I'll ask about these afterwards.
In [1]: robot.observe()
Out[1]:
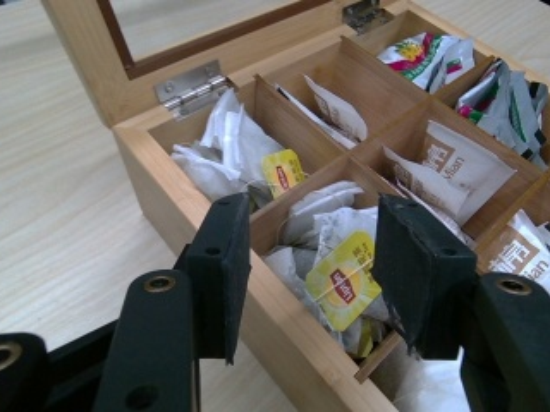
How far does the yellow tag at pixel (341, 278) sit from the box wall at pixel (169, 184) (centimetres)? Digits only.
8.2

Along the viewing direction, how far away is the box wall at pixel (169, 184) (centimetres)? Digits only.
16.1

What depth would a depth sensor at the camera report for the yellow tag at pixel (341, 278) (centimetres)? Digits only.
13.6

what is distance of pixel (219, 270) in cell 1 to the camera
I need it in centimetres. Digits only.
7.4

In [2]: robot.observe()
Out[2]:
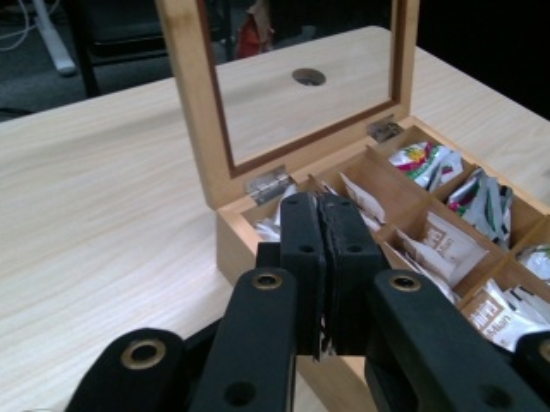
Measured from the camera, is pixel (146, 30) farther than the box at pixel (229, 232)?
yes

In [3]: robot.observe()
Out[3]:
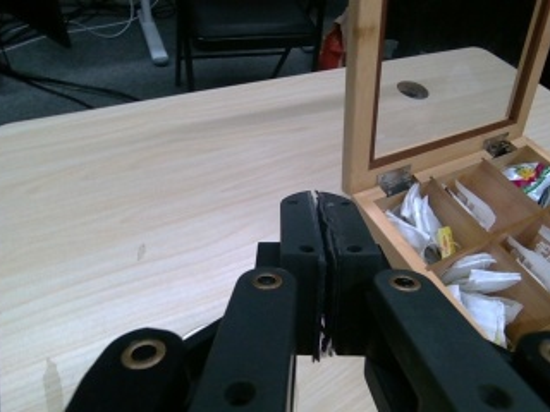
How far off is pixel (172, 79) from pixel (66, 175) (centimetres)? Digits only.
143.5

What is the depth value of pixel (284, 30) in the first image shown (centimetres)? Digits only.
21.8

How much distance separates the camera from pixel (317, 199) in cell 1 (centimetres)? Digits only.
17.0

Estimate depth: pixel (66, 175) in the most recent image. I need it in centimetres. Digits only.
38.3

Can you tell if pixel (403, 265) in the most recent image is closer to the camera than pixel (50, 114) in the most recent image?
yes

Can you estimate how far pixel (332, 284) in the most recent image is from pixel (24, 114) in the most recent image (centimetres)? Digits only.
169.5

